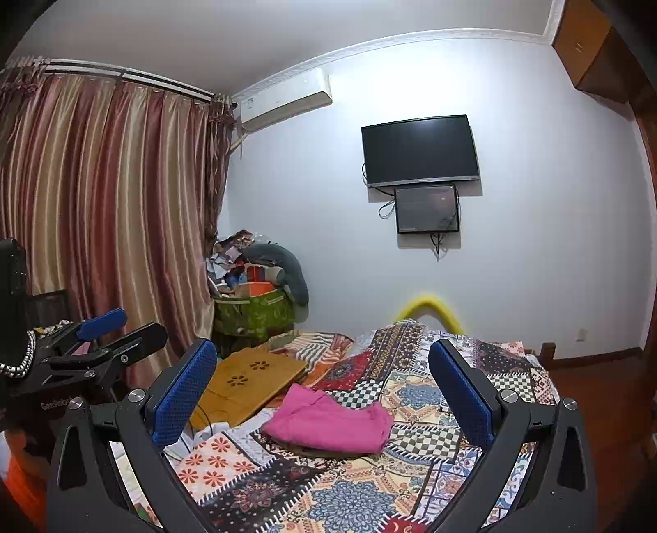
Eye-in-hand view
The distance from the camera to the spot at pixel (460,277) is 4.7 feet.
The spot at pixel (330,353) sits 3.7 feet from the camera.
In camera coordinates, the spot at pixel (296,295) has a depth of 6.2 feet.
The spot at pixel (116,293) appears at a camera distance of 3.9 feet.
